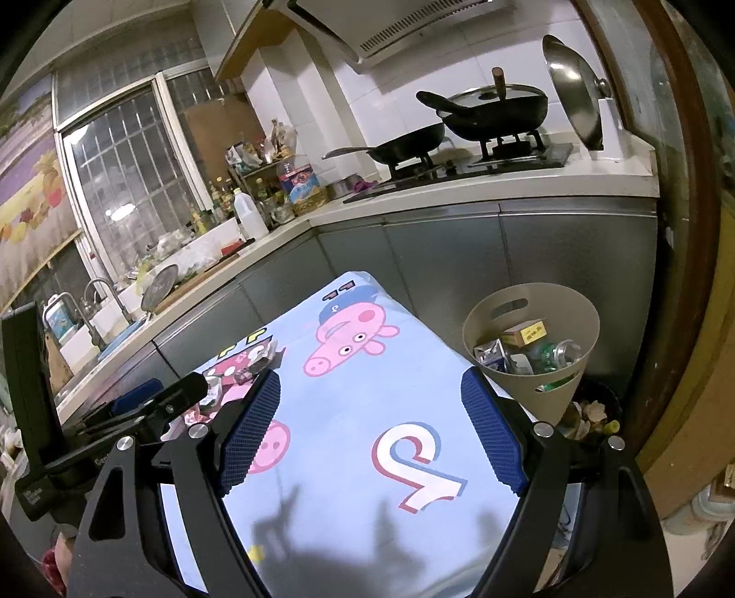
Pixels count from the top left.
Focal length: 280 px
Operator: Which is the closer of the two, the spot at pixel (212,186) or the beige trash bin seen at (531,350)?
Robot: The beige trash bin seen at (531,350).
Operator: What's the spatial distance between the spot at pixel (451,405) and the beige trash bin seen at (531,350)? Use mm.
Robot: 164 mm.
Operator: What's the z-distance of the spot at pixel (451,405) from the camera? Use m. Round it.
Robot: 0.29 m.
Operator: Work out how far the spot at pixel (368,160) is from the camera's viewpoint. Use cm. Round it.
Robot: 135 cm.
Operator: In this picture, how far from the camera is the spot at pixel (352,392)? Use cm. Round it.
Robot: 37 cm.
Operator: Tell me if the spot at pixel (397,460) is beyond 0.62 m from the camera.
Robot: Nope.
